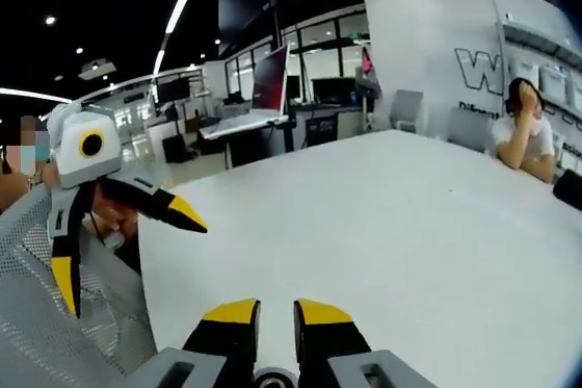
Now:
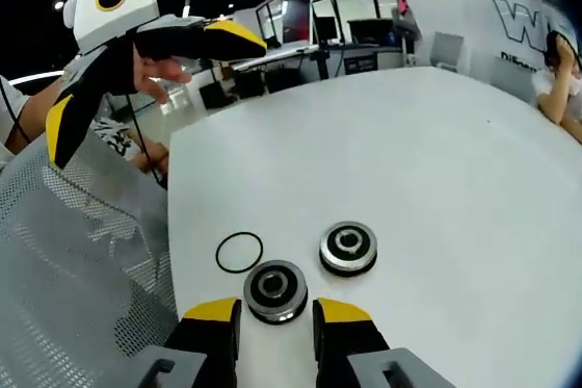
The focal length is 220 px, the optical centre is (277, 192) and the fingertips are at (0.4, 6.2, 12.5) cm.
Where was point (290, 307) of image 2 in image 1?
out of view
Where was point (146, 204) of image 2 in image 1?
[117, 288]
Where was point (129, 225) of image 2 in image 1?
[103, 310]
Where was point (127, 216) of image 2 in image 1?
[103, 303]
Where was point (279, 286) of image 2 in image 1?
out of view
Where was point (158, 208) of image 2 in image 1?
[132, 293]
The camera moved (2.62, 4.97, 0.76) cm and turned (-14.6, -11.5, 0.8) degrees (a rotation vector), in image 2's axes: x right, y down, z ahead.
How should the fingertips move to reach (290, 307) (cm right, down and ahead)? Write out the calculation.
In image 1: out of view, so can't triangulate
Depth by eye: about 12.2 cm
Right of the camera: about 0.8 cm
Down from the camera: about 7.1 cm
From the fingertips = (right, down, depth) - fingertips = (0.8, 7.1, 12.2) - (0.4, 6.2, 12.5) = (0.4, 0.9, -0.3) cm
Would the fingertips close on that exact spot? yes
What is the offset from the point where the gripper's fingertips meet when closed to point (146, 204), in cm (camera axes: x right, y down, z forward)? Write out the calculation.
In image 1: (117, 288)
Lens distortion: too large to triangulate
Depth by eye: about 25.2 cm
Right of the camera: about -17.2 cm
Down from the camera: about 1.6 cm
From the fingertips = (right, down, depth) - fingertips = (-17.2, 1.6, 25.2) - (0.4, 6.2, 12.5) = (-17.6, -4.6, 12.7) cm
Would the fingertips close on that exact spot? no
